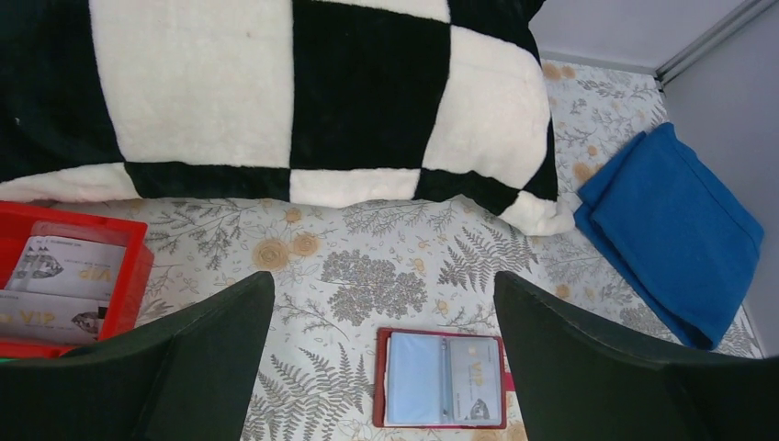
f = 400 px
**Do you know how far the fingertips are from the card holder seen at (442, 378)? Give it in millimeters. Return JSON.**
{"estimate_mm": 340}

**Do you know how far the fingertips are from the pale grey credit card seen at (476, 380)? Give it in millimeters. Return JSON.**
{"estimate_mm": 360}

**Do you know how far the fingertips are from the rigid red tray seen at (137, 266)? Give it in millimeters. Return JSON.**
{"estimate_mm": 307}

